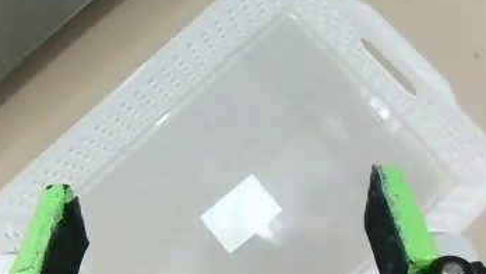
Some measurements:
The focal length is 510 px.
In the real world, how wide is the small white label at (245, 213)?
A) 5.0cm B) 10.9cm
A
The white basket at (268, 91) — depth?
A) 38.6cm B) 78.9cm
A
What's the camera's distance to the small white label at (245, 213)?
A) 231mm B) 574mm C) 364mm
C
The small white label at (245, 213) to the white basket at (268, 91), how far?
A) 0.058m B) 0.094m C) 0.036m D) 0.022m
B
